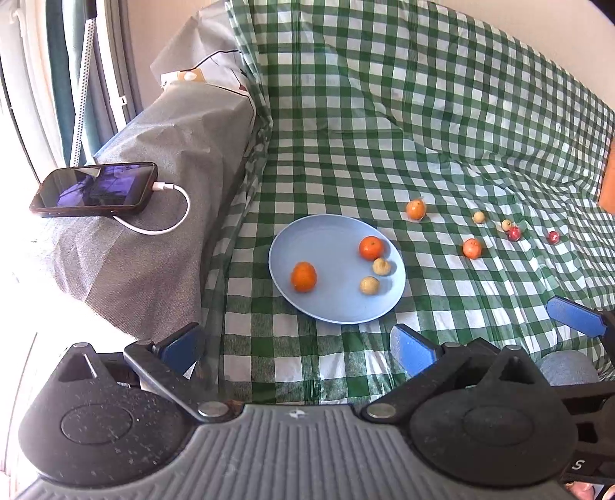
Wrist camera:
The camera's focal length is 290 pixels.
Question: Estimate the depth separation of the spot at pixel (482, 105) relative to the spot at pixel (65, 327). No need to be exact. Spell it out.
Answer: sixteen inches

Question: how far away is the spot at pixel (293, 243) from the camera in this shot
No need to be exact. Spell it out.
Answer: seventeen inches

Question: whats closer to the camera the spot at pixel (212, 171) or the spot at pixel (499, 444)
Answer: the spot at pixel (499, 444)

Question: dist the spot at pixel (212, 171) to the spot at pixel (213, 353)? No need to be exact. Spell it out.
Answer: ten inches

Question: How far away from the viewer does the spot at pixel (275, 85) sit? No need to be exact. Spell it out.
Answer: twenty-three inches

